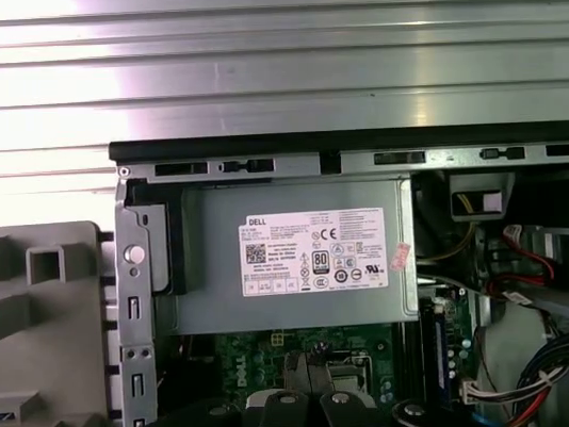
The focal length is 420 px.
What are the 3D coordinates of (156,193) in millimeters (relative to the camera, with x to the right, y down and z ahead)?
(-65, -10, 211)

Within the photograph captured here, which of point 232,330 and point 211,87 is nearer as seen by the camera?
point 232,330

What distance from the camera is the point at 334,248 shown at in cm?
22.5

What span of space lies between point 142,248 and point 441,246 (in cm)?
27.1

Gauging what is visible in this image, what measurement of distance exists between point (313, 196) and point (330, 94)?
192mm

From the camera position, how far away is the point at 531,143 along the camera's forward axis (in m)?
0.220

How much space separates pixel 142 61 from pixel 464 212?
0.304 metres

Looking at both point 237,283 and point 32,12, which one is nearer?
point 237,283

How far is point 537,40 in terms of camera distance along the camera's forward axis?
15.29 inches

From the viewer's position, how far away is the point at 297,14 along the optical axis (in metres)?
0.383

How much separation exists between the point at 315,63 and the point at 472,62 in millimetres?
146

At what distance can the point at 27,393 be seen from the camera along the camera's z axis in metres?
0.365

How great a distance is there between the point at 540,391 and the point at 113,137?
406mm

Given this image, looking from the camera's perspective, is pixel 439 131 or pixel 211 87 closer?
pixel 439 131

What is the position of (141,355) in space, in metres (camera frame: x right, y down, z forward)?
(-0.071, 0.070, 0.208)

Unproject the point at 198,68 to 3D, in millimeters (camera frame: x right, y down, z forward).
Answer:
(-78, -132, 380)

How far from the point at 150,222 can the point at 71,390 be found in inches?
9.82

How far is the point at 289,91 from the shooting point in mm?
384

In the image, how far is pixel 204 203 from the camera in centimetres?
22.2

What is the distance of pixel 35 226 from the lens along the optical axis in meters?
0.367

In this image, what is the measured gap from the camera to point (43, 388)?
1.204ft
